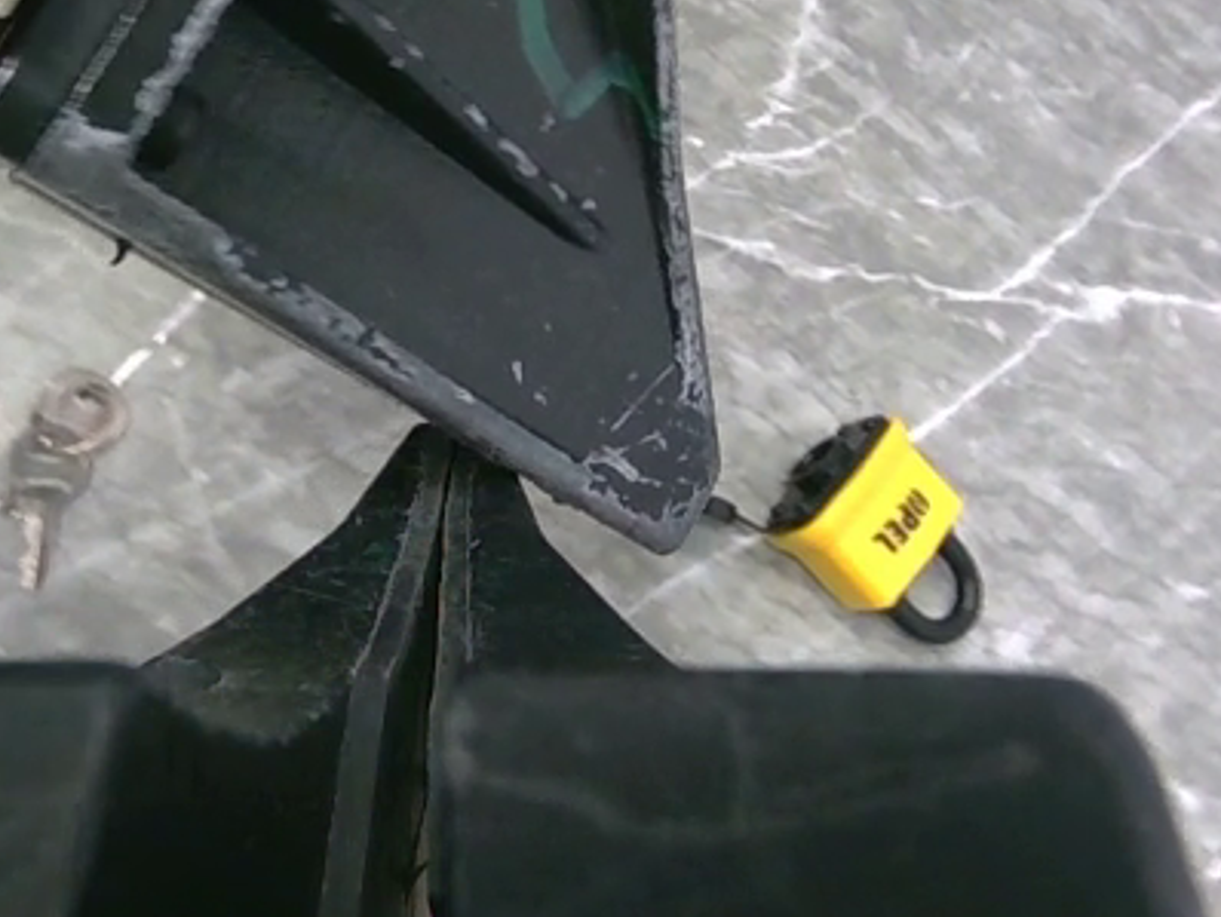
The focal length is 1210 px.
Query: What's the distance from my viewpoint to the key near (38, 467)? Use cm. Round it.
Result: The camera is 30 cm from the key near (38, 467).
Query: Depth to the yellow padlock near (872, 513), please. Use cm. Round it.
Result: About 34 cm.
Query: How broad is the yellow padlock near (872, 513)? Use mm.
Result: I'd say 47 mm.
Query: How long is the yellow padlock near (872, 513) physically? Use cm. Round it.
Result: It's about 7 cm long.
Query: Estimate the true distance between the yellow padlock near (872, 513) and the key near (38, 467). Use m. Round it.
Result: 0.22 m or so.
